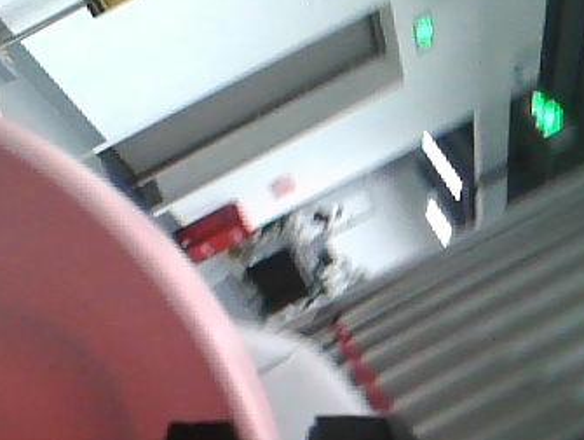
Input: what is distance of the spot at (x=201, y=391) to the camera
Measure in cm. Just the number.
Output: 13.8
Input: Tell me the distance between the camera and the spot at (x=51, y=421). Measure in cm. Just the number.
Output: 15.5
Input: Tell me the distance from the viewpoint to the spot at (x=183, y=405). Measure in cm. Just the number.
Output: 14.2
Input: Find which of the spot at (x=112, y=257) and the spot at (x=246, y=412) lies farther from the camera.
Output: spot at (x=112, y=257)
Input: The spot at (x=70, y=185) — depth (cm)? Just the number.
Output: 10.4
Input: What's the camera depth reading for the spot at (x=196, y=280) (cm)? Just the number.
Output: 11.2
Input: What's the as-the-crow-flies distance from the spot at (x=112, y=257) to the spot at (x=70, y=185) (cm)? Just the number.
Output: 3.0
